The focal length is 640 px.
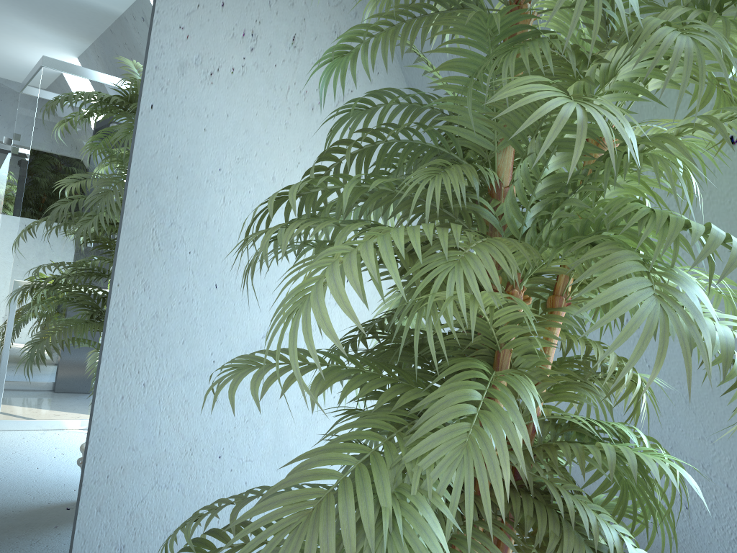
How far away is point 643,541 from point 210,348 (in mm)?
1861

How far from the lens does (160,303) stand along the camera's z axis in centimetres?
179

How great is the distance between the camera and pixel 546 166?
3.16 feet

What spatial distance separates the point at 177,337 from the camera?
1.83 metres

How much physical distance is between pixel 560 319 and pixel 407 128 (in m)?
0.41

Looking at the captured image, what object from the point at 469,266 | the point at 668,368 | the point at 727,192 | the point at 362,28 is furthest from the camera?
the point at 668,368

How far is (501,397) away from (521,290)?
0.22 metres

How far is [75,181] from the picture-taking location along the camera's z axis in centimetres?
165

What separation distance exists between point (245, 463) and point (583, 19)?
1.54 metres

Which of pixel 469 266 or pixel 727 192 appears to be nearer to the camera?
pixel 469 266

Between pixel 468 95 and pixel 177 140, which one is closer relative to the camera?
pixel 468 95

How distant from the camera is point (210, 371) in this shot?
1893 mm

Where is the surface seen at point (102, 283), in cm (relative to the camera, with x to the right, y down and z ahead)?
(-71, 2, 171)

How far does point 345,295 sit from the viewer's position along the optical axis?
68cm

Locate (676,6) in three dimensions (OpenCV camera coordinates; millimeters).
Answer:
(389, -342, 807)

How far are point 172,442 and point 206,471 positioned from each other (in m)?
0.15

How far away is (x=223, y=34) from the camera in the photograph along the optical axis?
183cm

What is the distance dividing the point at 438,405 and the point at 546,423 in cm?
36

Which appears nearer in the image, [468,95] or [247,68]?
[468,95]

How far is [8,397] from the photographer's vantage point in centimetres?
161

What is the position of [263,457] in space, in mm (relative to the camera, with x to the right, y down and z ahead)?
(-331, 573, 2019)

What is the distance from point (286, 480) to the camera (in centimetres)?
74

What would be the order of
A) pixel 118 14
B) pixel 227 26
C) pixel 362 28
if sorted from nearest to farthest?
pixel 362 28 → pixel 118 14 → pixel 227 26
